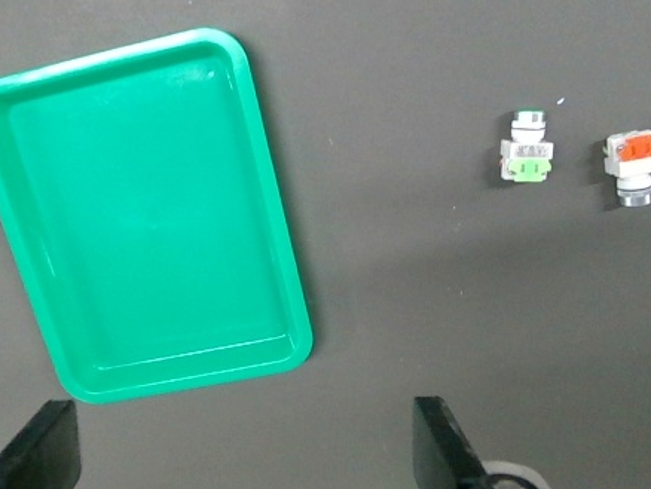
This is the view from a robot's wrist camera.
the surface at column 553, row 198 ↔ the surface at column 314, row 225 distance (inches): 8.9
measured depth of the surface at column 397, row 170 (inches): 21.3
the surface at column 639, row 265 distance from viewpoint (inches): 22.5
